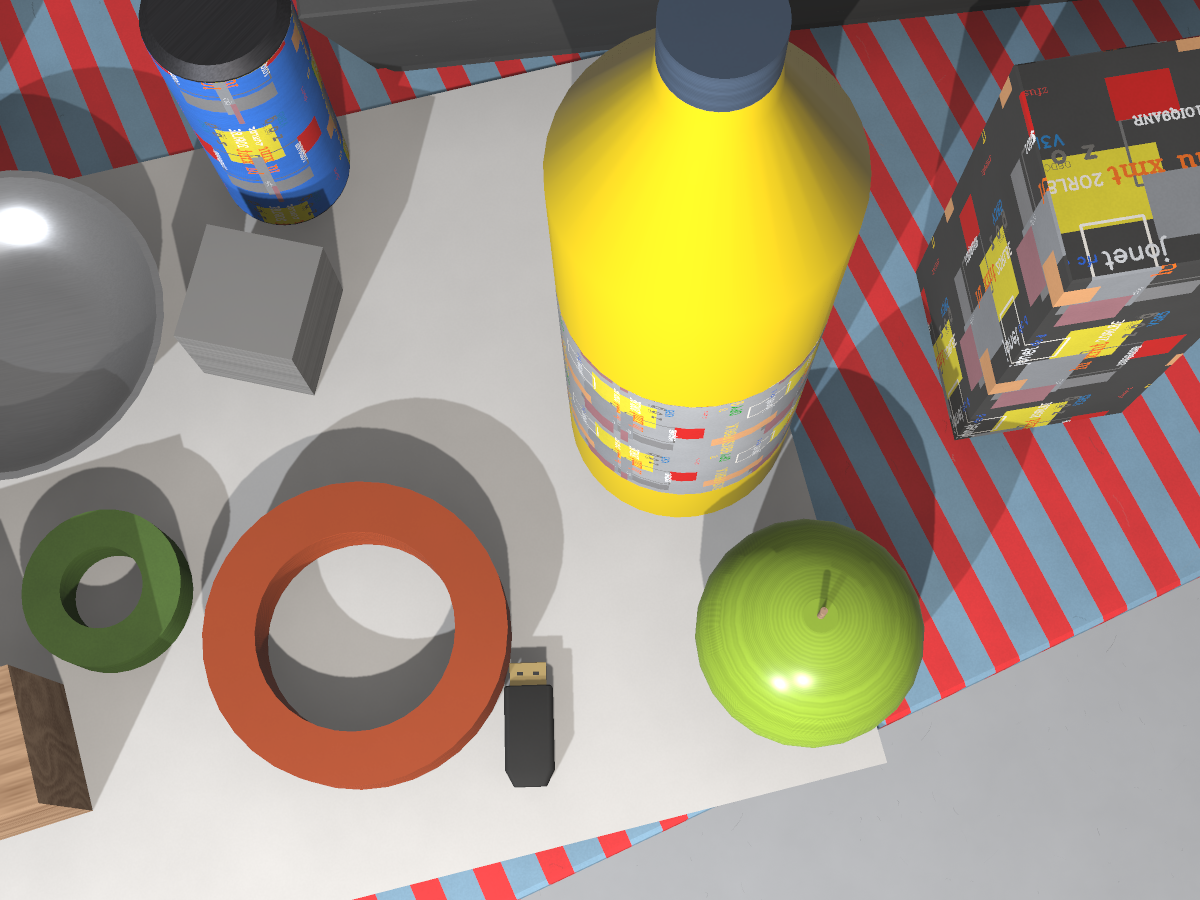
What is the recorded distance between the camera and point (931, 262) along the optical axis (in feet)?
2.123

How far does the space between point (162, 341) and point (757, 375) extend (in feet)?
0.978

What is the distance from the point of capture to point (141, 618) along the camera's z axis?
624 mm

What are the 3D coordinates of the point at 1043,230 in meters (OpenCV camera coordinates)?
(0.137, -0.068, 0.503)

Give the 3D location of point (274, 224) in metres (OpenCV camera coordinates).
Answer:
(-0.136, -0.094, 0.681)

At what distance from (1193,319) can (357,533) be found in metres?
0.313

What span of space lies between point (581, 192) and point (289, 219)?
0.938 feet

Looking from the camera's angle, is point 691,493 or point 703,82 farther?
point 691,493

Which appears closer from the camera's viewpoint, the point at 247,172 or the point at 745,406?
the point at 745,406

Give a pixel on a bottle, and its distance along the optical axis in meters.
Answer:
(698,247), 0.407 meters

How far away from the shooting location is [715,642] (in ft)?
1.898

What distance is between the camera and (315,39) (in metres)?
0.709

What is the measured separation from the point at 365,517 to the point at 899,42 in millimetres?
308

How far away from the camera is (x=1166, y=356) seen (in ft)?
1.921

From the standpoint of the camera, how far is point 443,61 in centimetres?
69.4

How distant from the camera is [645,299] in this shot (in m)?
0.424

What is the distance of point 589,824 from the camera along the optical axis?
620mm

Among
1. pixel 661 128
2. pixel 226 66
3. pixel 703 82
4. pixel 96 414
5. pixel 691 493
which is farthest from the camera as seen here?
pixel 96 414
